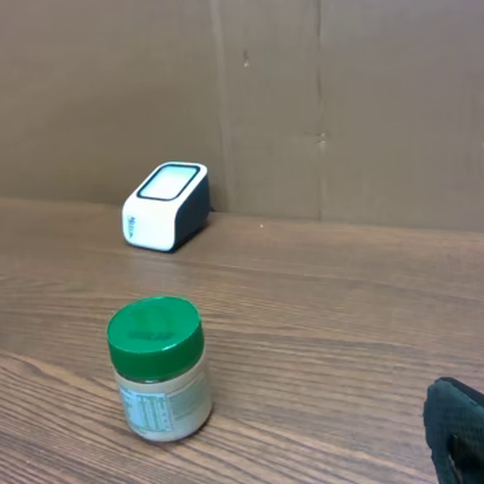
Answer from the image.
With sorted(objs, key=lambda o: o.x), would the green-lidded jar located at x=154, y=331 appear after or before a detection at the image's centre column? before
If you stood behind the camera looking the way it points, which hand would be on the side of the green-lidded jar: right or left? left
